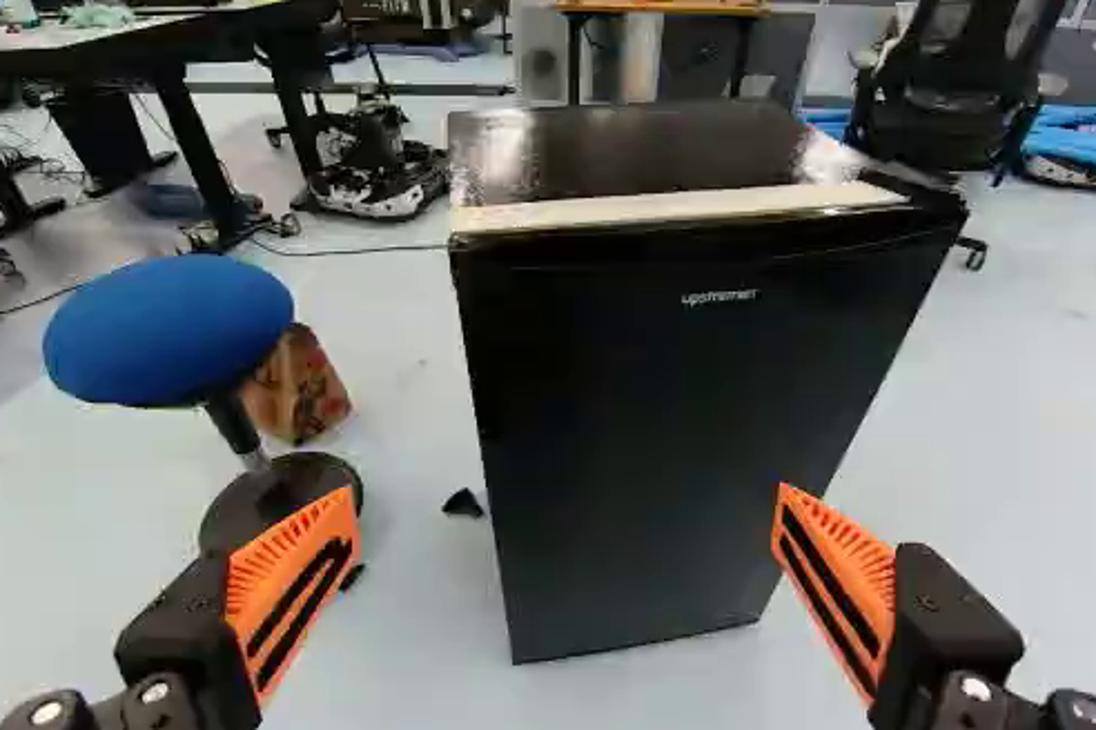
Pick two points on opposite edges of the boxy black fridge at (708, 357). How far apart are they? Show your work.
Physical size ≈ 45.3 cm
Endpoints: (470, 392), (908, 329)
Apparent size = √((908 - 470)² + (392 - 329)²) = 443 px
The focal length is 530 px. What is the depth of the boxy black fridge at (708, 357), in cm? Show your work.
Depth = focal length × physical size / apparent size = 530 × 45.3 / 443 = 54.2 cm
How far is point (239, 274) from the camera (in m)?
0.768
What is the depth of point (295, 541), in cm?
14.6
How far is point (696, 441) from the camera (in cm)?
60.9
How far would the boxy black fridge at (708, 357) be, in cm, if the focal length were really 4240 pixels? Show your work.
Depth = focal length × physical size / apparent size = 4240 × 45.3 / 443 = 433.6 cm
